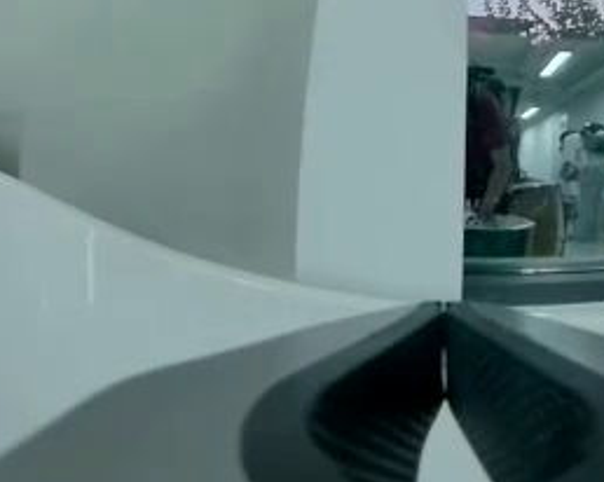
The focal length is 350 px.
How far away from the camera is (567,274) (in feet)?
2.059

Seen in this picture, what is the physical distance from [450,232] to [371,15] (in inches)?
11.73

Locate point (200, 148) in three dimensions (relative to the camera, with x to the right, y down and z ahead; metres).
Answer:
(-0.186, -0.156, 0.653)

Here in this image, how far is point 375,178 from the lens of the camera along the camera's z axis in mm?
419

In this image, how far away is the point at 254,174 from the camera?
620 millimetres

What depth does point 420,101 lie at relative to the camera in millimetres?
385

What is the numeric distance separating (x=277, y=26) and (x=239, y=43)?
7.6 centimetres

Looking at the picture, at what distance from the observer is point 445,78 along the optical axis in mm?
369

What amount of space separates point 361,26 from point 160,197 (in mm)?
483

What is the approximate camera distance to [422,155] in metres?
0.395

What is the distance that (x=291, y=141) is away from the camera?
59.1cm

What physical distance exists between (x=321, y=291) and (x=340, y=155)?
0.168 meters

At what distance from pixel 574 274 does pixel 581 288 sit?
4.3 centimetres

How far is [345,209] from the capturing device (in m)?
0.438

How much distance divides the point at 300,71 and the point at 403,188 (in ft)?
0.996

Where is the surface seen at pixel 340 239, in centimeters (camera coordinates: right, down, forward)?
(4.6, -0.1, 44.7)

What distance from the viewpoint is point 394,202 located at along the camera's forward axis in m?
0.416

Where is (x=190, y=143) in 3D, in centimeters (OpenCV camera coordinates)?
(-20.6, -16.5, 65.9)
